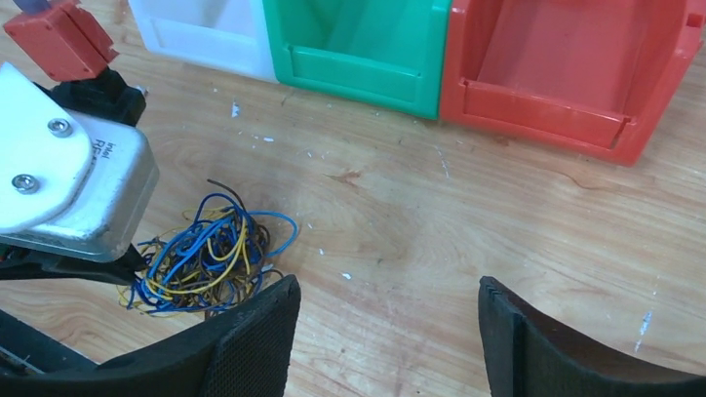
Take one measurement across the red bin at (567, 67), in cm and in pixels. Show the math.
Actual size ≈ 12.3 cm
Edge pixels: (443, 82), (680, 82)
Size in pixels = 680 - 443 = 237 px
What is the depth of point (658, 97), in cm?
21.1
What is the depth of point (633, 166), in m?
0.266
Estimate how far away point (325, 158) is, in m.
0.312
